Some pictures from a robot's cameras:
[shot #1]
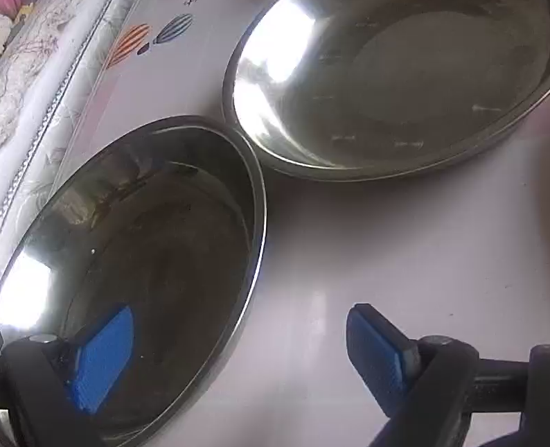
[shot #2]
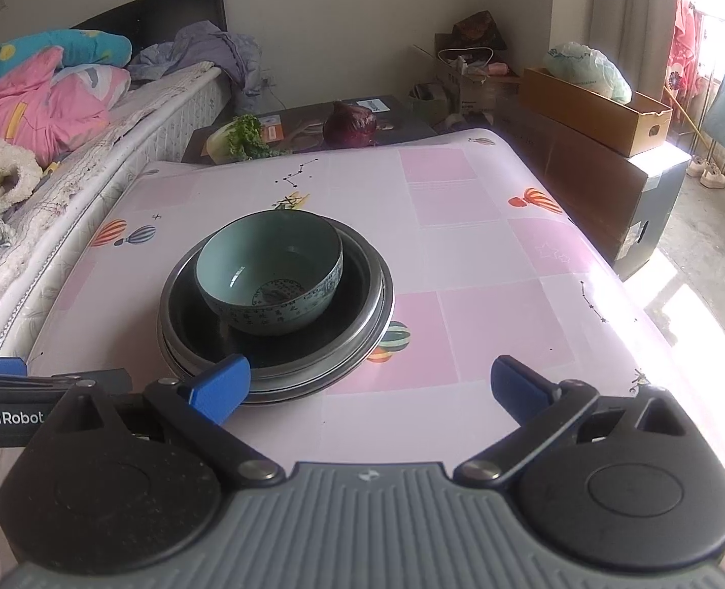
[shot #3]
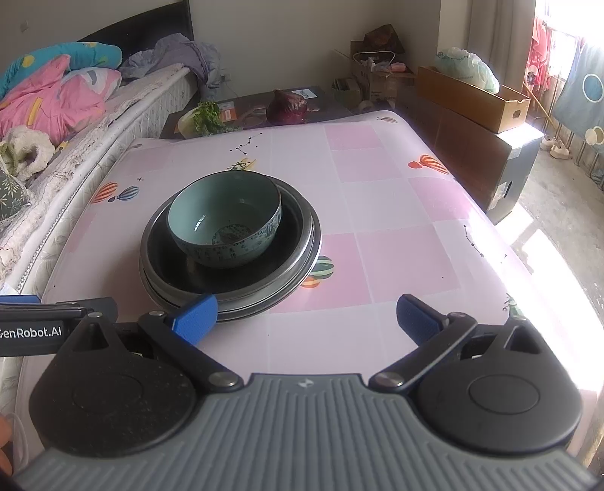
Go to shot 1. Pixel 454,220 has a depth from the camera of 7.9in.
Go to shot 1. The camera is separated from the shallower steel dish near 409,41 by 10.6in.
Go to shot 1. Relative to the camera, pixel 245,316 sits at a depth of 7.4in.
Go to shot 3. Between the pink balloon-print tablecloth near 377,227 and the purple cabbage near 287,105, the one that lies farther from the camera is the purple cabbage.
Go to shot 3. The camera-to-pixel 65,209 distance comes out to 17.7in.
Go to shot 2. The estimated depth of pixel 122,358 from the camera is 12.0in.
